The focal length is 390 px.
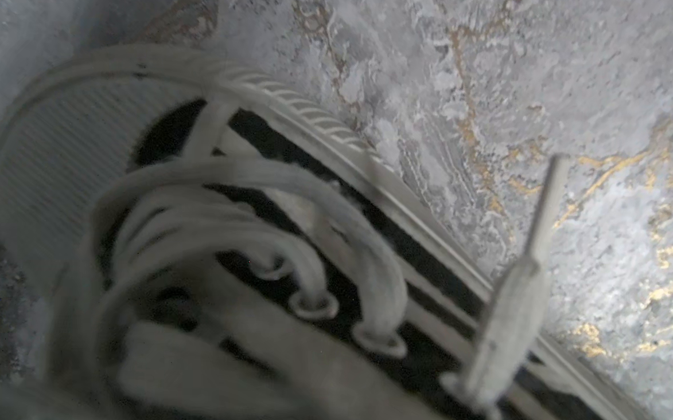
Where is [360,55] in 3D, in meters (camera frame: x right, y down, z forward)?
(0.008, -0.046, 0.124)

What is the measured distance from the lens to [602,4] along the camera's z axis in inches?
4.09

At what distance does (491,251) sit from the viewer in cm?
11.9

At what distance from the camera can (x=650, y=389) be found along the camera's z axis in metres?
0.110

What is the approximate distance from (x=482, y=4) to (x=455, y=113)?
30 mm

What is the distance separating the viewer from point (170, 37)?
14.2 centimetres

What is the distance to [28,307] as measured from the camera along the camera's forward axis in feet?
0.565

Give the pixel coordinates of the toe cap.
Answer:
[72, 149]

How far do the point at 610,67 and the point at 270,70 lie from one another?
105 millimetres

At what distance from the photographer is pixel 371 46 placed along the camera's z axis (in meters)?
0.123

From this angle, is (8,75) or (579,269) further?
(8,75)

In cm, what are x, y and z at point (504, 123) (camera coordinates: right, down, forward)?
(5.2, -2.5, 11.4)

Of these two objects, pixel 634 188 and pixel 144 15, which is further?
pixel 144 15

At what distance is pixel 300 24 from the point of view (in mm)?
129

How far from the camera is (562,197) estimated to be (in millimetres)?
112

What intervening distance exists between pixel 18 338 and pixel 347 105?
0.550 feet

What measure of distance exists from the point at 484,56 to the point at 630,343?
0.311 ft

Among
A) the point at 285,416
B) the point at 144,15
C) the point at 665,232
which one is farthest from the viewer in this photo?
the point at 144,15
